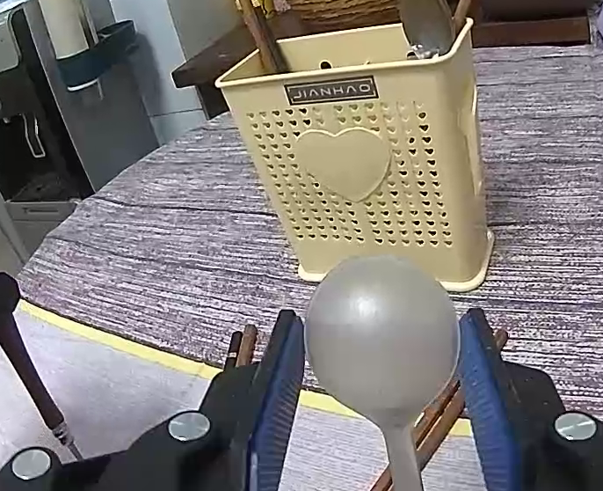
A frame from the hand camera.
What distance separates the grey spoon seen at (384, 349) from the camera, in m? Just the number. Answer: 0.116
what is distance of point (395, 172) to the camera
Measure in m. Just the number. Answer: 0.291
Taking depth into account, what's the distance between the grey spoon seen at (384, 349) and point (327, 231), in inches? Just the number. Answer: 9.3
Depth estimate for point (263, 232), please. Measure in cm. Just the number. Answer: 44.8
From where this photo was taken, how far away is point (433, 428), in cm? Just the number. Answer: 25.4
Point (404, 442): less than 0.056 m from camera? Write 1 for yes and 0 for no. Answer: 0
